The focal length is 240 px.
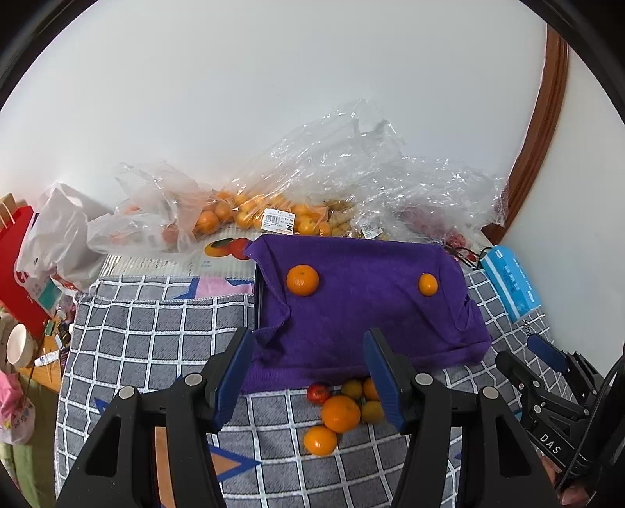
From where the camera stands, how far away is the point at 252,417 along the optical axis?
0.692ft

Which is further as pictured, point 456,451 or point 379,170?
point 379,170

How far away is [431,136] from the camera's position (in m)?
0.395

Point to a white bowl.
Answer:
(20, 344)

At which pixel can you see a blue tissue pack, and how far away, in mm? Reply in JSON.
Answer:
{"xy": [512, 281], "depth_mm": 334}

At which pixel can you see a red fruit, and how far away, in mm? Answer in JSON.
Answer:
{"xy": [318, 393], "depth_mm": 223}

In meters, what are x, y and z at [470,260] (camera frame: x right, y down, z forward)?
(0.359, -0.024, 0.443)

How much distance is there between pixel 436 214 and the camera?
35.6cm

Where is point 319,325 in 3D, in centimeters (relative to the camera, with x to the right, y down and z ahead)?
(1.4, 6.8, 29.4)

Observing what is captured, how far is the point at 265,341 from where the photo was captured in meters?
0.238

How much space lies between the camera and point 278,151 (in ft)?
1.097

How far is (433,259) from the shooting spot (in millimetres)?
387

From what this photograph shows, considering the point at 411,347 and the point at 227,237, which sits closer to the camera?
the point at 411,347

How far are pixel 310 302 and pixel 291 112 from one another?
0.314 metres

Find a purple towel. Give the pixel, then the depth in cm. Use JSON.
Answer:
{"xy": [371, 313], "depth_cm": 31.8}

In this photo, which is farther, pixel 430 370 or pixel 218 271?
pixel 218 271

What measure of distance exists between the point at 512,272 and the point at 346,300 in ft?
1.115

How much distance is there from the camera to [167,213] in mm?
262

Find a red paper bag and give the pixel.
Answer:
(20, 266)

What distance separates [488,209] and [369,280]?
36.4cm

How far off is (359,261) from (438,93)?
379 millimetres

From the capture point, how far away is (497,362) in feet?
0.453
